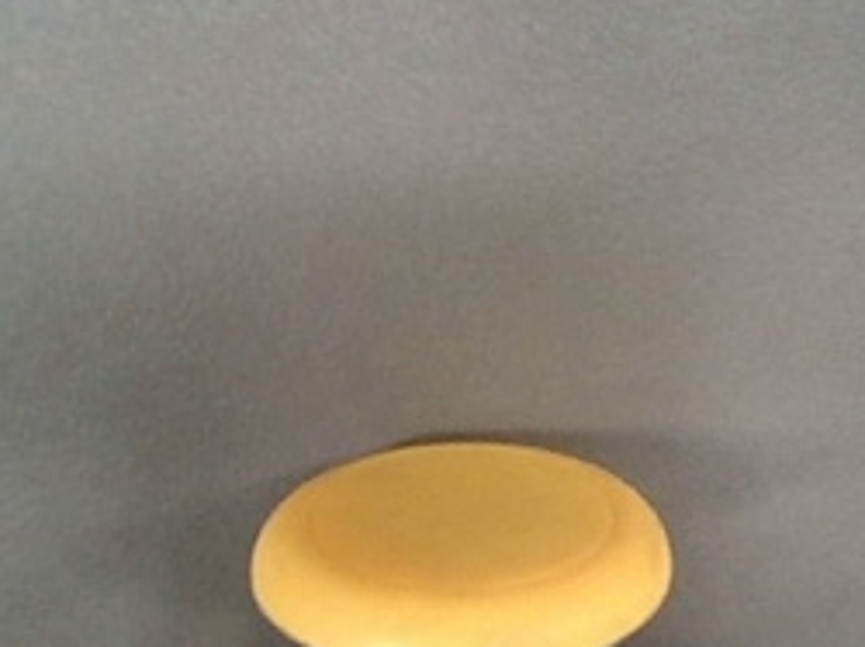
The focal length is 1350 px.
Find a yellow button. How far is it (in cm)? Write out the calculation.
Location: (458, 558)
Edges: (254, 563), (669, 563)
Span in the image = 669 - 254 = 415 px
Actual span: about 3.7 cm
Distance = focal length * actual span / span in the image = 1350 * 3.7 / 415 = 12.0 cm
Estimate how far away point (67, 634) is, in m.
0.14
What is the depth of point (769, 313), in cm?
14.0
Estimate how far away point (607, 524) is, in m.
0.12
